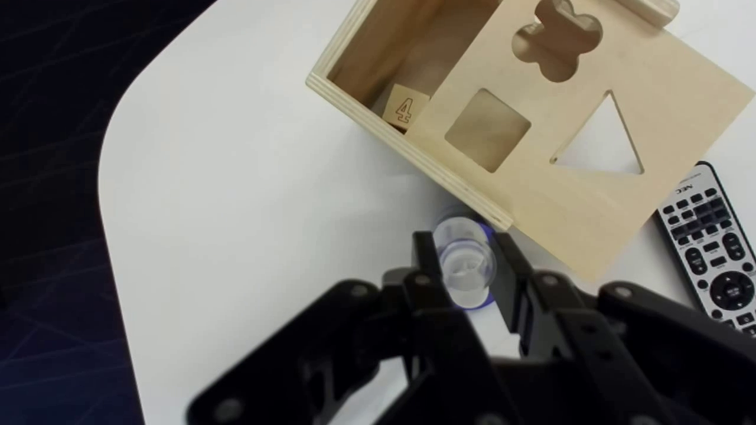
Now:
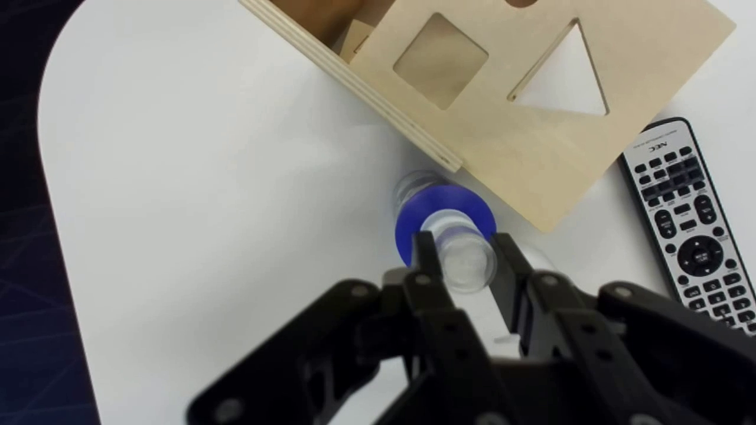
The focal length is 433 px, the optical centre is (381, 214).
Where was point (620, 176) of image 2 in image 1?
[651, 220]
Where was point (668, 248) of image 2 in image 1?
[700, 283]
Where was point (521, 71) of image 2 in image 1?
[561, 137]
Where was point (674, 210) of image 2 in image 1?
[704, 248]
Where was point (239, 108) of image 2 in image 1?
[285, 163]
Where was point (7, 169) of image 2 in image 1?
[38, 212]
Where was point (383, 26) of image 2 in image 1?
[434, 100]
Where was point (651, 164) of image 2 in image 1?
[678, 205]
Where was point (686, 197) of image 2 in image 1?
[714, 235]
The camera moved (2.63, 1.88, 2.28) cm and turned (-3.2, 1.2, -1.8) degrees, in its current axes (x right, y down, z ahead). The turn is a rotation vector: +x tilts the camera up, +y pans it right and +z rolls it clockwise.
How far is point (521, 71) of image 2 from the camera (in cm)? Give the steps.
In image 1: (561, 137)
Lens distortion: small
Without the rotation = (561, 137) rotated by (3.2, -1.2, 1.8) degrees = (555, 118)
Shift in y = 118 - 71 = 47 px
Pixels from centre = 118 - 214 = -96 px
Depth = (focal length · move down - pixels from centre · move ahead) / shift = (433 · 1.88 - (-96) · 2.28) / 47 = (814.04 - (-218.88)) / 47 = 1032.92 / 47 = 22.0 cm
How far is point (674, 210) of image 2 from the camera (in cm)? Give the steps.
In image 1: (704, 248)
Lens distortion: small
Without the rotation = (704, 248) rotated by (3.2, -1.2, 1.8) degrees = (688, 233)
Shift in y = 233 - 210 = 23 px
Pixels from centre = 233 - 214 = 19 px
Depth = (focal length · move down - pixels from centre · move ahead) / shift = (433 · 1.88 - 19 · 2.28) / 23 = (814.04 - 43.32) / 23 = 770.72 / 23 = 33.5 cm
